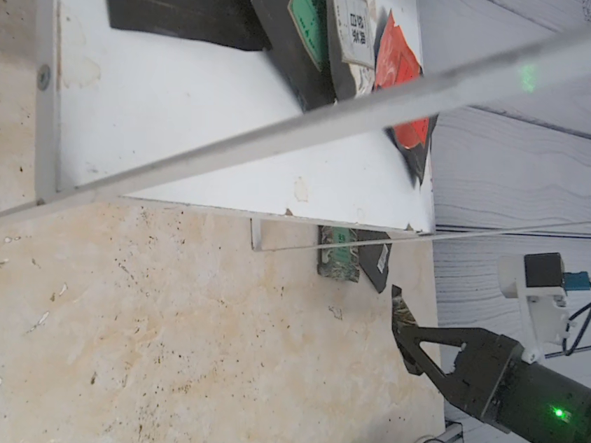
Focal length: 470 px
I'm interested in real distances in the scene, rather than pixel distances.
> What distance is there between pixel 21,240 and pixel 65,278?
38 millimeters
> depth of pixel 461,182
842 millimeters
> Which is nearer to us in this shot, pixel 424,222 or pixel 48,131?
pixel 48,131
> Estimate the true distance between pixel 61,109 and pixel 461,182.
782 millimeters
> Report the depth value at pixel 61,109.
131 millimeters
> distance from camera to pixel 21,240?
265 millimeters
> please estimate depth for pixel 65,278
288 millimeters
> So how far away from us is pixel 449,218 in this picture?
850 millimeters
